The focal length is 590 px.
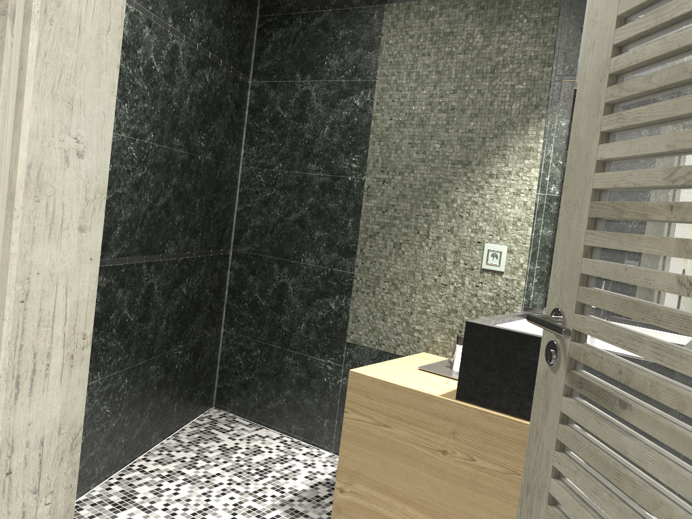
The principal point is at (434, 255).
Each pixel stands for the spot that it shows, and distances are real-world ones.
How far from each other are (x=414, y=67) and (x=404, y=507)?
2.22m

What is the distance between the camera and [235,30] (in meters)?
3.57

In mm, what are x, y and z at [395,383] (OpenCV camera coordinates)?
(-165, 543, 2497)

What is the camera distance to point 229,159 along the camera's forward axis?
3.72 m

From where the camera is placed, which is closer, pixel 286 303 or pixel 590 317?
pixel 590 317

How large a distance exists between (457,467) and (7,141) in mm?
2028

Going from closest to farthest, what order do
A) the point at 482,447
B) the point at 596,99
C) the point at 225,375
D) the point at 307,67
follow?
the point at 596,99, the point at 482,447, the point at 307,67, the point at 225,375

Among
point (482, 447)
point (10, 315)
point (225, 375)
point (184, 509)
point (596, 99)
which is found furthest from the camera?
point (225, 375)

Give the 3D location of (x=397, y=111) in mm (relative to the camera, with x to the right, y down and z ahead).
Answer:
(-208, -803, 3292)

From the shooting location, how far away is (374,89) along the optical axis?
3.37 meters

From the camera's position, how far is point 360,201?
11.2 ft

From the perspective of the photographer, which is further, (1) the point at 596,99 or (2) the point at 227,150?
(2) the point at 227,150

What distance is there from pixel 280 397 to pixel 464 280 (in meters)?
1.49

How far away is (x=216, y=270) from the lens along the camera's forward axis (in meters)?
3.76

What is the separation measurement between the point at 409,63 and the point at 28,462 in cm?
289

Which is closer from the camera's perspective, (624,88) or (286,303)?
(624,88)

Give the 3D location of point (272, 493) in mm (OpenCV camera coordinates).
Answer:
(-799, 1175, 2908)

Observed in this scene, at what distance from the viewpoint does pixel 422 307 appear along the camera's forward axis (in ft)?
10.4

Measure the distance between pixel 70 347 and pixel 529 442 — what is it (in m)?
1.10

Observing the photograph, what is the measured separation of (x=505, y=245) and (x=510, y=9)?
1187mm

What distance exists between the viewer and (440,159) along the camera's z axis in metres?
3.15

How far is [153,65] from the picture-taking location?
276 centimetres

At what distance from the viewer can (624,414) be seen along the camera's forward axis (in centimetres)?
116
